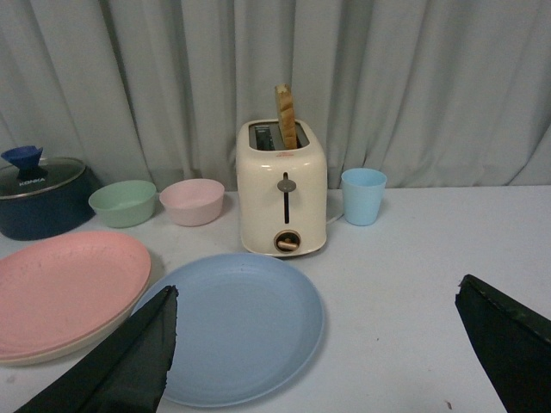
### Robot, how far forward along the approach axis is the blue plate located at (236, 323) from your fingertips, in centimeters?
21.8 cm

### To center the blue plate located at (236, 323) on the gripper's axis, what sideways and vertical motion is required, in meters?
Left: 0.058 m / down: 0.259 m

